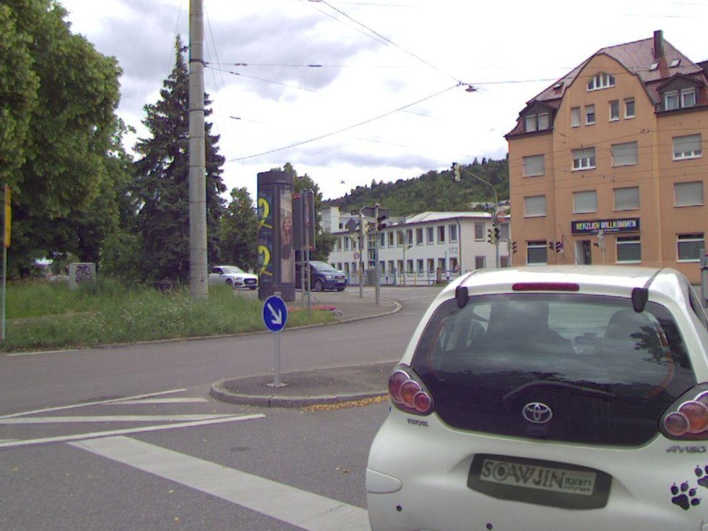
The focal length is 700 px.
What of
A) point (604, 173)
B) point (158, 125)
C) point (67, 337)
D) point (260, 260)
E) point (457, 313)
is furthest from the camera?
point (604, 173)

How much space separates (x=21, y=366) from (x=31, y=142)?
10316 millimetres

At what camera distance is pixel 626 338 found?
9.97 feet

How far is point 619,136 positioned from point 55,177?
146 ft

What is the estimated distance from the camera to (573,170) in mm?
54862

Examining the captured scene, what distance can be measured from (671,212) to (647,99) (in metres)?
7.98

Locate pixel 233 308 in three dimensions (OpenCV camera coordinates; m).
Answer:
(-3.24, 1.09, 18.46)

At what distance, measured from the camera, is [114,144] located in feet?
149

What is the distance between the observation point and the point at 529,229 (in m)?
57.4

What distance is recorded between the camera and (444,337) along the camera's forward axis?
12.7ft

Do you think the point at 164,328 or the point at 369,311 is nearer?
the point at 164,328

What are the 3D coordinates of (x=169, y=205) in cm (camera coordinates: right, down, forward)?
(-879, -273, 3248)

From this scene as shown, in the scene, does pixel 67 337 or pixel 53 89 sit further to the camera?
pixel 53 89

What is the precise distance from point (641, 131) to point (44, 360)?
162ft

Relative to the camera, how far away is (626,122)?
52.5m

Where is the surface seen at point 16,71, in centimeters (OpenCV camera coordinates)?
(-747, -412, 1480)

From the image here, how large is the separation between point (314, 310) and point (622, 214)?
130 feet

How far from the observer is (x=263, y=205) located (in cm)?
2642

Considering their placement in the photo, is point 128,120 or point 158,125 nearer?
point 158,125

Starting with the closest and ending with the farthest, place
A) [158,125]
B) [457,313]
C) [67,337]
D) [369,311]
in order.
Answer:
[457,313] < [67,337] < [369,311] < [158,125]

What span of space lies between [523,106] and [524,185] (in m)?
6.12

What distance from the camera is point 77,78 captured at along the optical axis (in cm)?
1789

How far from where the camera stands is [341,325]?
648 inches
